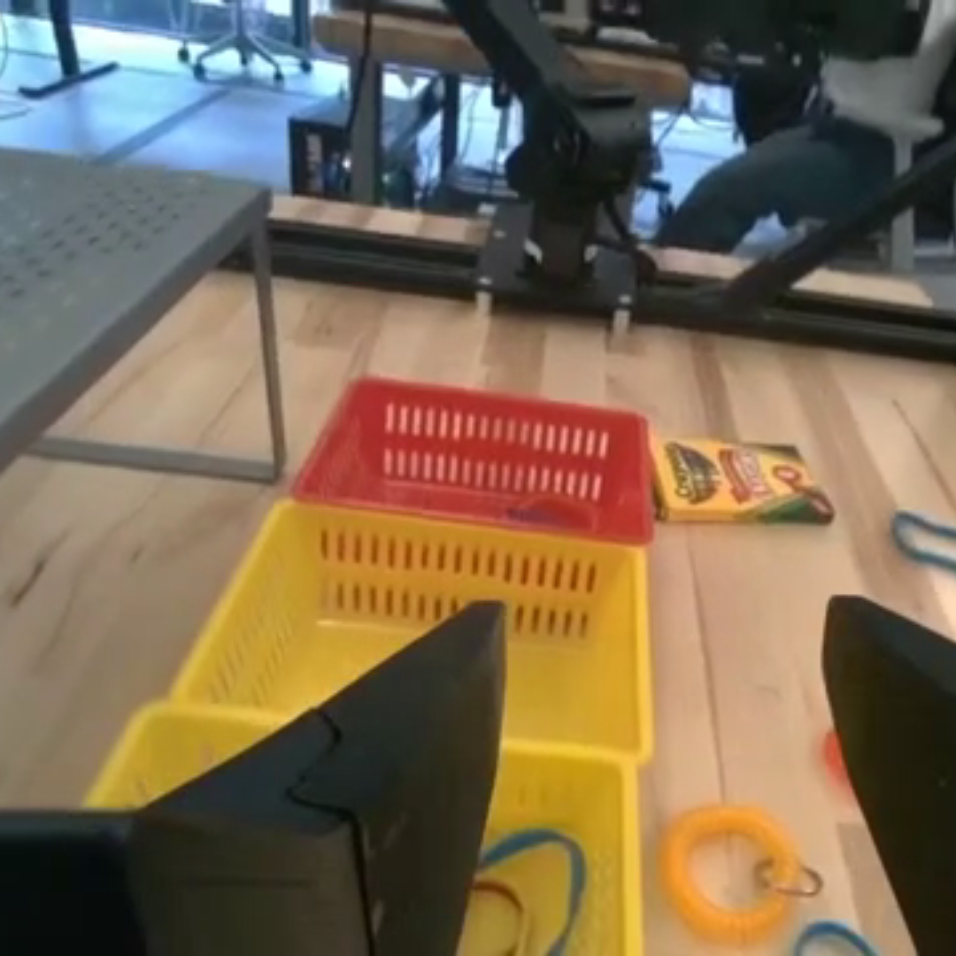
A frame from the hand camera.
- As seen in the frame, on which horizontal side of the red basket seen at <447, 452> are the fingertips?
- Right
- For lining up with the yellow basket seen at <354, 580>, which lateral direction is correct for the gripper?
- Left
